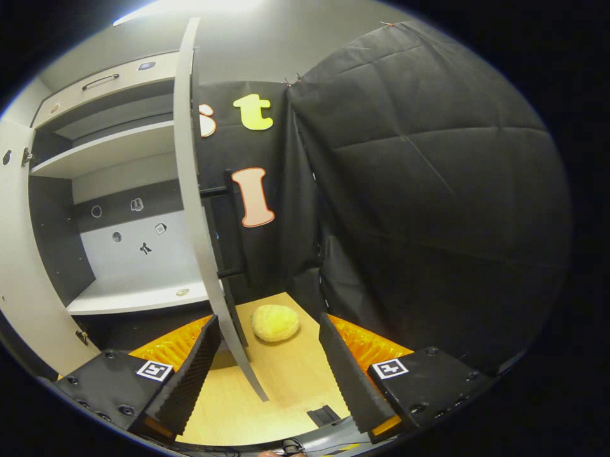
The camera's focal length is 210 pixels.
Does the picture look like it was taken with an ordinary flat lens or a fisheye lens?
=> It looks like a fisheye lens, with a curved, distorted view and dark corners.
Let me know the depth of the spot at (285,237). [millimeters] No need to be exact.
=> 1047 mm
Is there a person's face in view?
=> No, there isn't.
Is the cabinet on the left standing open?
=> Yes, its doors are open and its shelves can be seen.
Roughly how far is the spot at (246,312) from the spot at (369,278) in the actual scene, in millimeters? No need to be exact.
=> 587 mm
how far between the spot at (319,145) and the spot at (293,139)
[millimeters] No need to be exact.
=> 190 mm
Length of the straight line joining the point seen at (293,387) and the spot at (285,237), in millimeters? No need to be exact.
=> 788 mm
